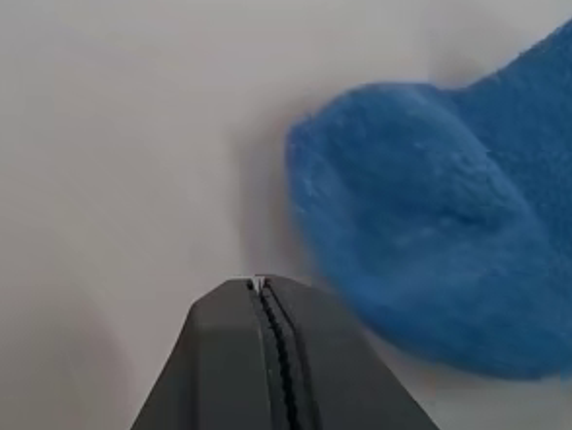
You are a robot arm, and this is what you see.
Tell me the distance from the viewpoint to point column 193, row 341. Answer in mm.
It's roughly 78 mm from the lens.
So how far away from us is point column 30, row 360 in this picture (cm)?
11.2 cm.
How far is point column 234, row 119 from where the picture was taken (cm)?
Around 17.4 cm.
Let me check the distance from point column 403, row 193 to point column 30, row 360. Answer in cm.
I'd say 8.4 cm.
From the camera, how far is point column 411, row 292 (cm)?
Point column 411, row 292 sits about 14.4 cm away.
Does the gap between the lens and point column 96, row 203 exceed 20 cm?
nope
